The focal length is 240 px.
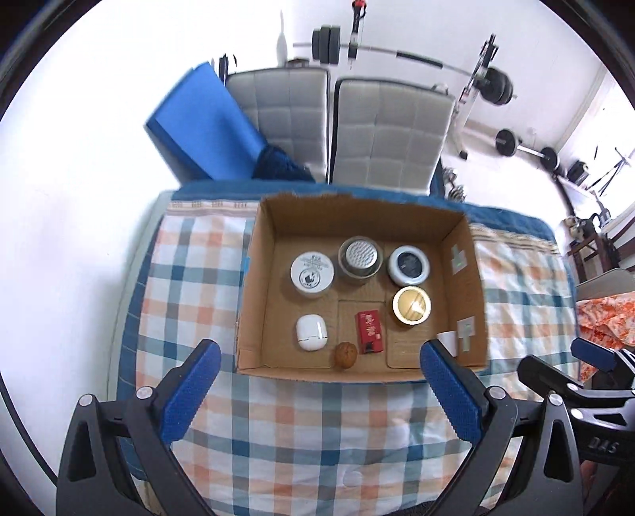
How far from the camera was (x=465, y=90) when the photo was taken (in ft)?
4.298

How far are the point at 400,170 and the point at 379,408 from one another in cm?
80.4

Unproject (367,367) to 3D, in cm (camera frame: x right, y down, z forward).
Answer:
(7.8, 15.6, 36.3)

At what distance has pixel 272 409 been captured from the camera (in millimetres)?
338

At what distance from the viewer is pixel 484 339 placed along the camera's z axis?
0.919ft

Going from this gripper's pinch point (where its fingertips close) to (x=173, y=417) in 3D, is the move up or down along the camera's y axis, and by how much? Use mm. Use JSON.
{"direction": "down", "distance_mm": 18}

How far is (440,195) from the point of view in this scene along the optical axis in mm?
1319

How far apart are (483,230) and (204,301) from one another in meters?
0.599

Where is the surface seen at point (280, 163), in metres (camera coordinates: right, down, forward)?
(-0.143, -0.396, 0.843)

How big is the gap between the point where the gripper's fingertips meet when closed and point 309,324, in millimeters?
241

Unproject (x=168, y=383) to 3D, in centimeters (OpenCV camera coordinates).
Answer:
(-5.8, 4.4, 7.4)

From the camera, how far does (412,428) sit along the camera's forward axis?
0.321m

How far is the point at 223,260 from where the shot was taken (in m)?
0.430

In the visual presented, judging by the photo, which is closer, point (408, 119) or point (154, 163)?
point (154, 163)

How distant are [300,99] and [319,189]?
46.8 centimetres

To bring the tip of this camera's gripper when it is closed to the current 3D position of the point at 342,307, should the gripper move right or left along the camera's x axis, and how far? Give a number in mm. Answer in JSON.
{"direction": "right", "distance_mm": 40}

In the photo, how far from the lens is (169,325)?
1.253 feet

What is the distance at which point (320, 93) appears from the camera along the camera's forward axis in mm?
665

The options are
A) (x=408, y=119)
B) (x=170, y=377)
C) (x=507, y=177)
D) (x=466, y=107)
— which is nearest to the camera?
(x=170, y=377)

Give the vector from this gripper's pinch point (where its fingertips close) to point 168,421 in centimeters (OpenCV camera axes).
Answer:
(-5.1, 1.7, -7.1)

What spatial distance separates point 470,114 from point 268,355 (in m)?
2.619

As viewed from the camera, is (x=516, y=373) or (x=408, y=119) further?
(x=408, y=119)

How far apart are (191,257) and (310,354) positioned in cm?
29.1

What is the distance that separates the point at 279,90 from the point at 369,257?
70.3cm

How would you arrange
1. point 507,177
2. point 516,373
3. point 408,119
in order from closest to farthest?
point 516,373, point 408,119, point 507,177

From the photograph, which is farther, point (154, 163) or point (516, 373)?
point (154, 163)

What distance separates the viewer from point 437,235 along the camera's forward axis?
0.418m
